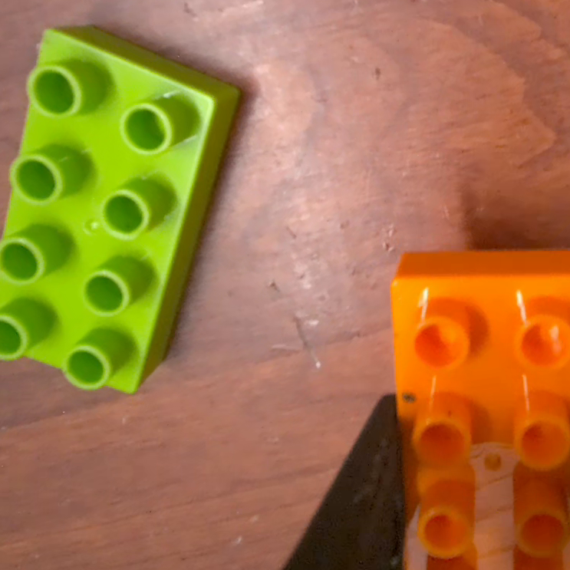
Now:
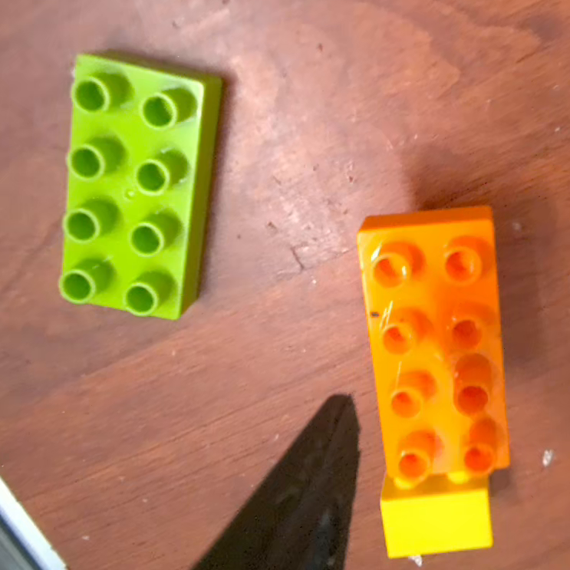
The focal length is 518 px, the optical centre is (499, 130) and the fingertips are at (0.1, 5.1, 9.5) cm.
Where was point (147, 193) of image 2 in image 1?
[115, 234]
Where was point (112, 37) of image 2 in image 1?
[100, 9]
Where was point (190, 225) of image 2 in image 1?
[168, 275]
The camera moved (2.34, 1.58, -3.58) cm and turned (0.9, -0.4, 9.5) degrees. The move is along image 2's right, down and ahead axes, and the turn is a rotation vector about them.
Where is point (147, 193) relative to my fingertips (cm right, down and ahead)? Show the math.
Same point in image 1: (115, 234)
Lens distortion: small
Without the rotation = (115, 234) rotated by (-0.9, 0.4, -9.5) degrees = (142, 304)
Shift in y = 304 - 193 = 111 px
Pixels from centre = 304 - 130 = 174 px
Depth = (focal length * move down - pixels from centre * move ahead) / shift = (518 * 1.58 - 174 * (-3.58)) / 111 = (818.44 - (-622.92)) / 111 = 1441.36 / 111 = 13.0 cm
Right of the camera = (x - centre x) * depth / focal length = (147 - 499) * 13.0 / 518 = -8.8 cm
Down from the camera = (y - centre y) * depth / focal length = (193 - 130) * 13.0 / 518 = 1.6 cm
Offset = (right, down, depth) - fingertips = (-8.8, 1.6, 13.0) - (0.1, 5.1, 9.5) = (-8.9, -3.5, 3.5) cm
Between the fingers? no
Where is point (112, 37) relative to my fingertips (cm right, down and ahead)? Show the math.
Same point in image 1: (100, 9)
Lens distortion: small
Without the rotation = (100, 9) rotated by (-0.9, 0.4, -9.5) degrees = (93, 85)
Shift in y = 85 - 37 = 48 px
Pixels from centre = 85 - 130 = -45 px
Depth = (focal length * move down - pixels from centre * move ahead) / shift = (518 * 1.58 - (-45) * (-3.58)) / 48 = (818.44 - 161.1) / 48 = 657.34 / 48 = 13.7 cm
Right of the camera: about -10.2 cm
Down from the camera: about -2.3 cm
Offset = (right, down, depth) - fingertips = (-10.2, -2.3, 13.7) - (0.1, 5.1, 9.5) = (-10.3, -7.4, 4.2) cm
Between the fingers? no
